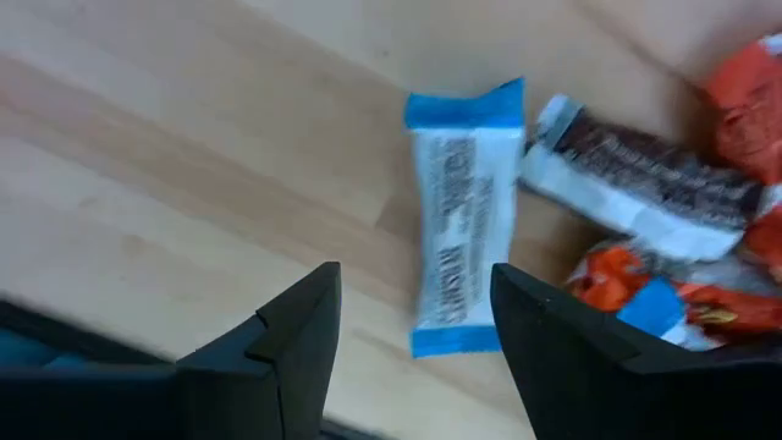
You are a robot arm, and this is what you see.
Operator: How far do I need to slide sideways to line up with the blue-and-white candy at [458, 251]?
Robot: Right: 11 mm.
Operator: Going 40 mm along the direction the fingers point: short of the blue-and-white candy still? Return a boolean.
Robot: False
